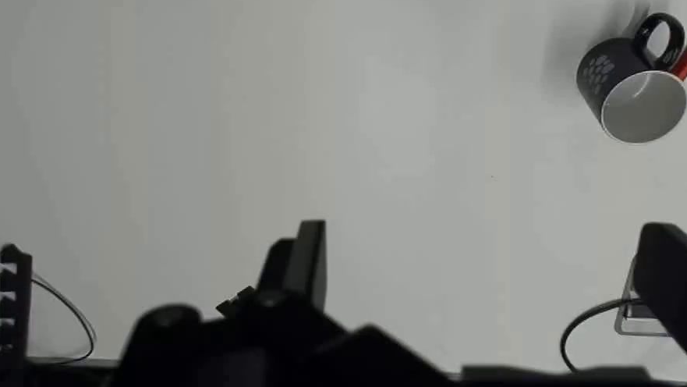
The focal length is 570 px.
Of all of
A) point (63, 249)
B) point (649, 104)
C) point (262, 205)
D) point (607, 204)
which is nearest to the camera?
point (649, 104)

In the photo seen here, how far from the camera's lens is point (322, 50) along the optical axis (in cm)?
67.2

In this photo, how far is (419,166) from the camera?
737mm

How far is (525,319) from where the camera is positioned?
84.4 cm

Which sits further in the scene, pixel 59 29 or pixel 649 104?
pixel 59 29

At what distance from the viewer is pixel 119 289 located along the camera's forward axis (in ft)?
2.996

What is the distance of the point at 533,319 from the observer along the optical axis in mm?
841

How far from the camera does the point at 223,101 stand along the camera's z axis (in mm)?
722

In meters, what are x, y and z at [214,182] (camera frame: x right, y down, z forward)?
(-0.175, -0.016, 0.787)

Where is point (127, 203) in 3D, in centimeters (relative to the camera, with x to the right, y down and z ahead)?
(-30.3, 1.3, 82.3)

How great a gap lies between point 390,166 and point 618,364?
48.6cm

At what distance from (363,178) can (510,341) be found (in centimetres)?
35.5

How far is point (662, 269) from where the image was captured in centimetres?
14.5

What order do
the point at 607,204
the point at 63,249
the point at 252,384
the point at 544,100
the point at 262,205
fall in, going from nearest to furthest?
the point at 252,384
the point at 544,100
the point at 607,204
the point at 262,205
the point at 63,249

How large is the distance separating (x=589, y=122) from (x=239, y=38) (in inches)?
17.00

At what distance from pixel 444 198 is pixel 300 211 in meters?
0.199

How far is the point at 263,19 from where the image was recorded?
2.171 feet

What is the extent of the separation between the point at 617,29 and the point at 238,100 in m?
0.452

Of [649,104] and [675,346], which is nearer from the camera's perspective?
[649,104]

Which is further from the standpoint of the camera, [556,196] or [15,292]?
[15,292]

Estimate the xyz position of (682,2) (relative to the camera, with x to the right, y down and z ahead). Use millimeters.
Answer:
(365, -205, 592)

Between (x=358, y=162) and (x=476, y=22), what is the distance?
0.754 feet

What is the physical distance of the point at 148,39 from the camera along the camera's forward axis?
69.1 centimetres
